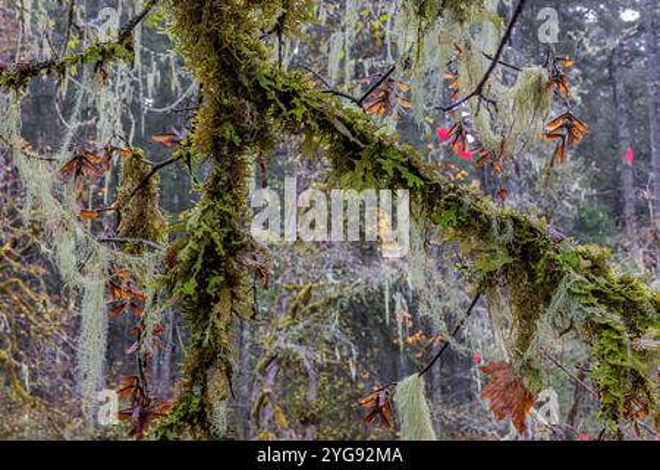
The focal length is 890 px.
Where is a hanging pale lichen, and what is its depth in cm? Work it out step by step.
Pixel: (93, 331)
Opposite edges: (88, 417), (100, 250)
Apparent span = sqrt((100 - 88)**2 + (417 - 250)**2) = 167 px
Physical span ~ 25.7 cm
Depth = focal length * physical span / apparent span = 890 * 25.7 / 167 = 137.0 cm
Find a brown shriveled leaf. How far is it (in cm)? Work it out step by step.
Pixel: (506, 394)
Opposite edges: (492, 363), (524, 431)
Apparent span = sqrt((524 - 492)**2 + (431 - 363)**2) = 75 px
Physical span ~ 11.0 cm
Depth = focal length * physical span / apparent span = 890 * 11.0 / 75 = 130.5 cm
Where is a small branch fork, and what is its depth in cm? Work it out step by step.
Pixel: (443, 345)
Opposite edges: (371, 392), (480, 297)
Apparent span = sqrt((480 - 371)**2 + (392 - 297)**2) = 145 px
Physical span ~ 21.5 cm
Depth = focal length * physical span / apparent span = 890 * 21.5 / 145 = 132.0 cm
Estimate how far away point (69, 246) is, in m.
1.390
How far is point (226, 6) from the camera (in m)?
1.253
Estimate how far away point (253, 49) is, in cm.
127.1
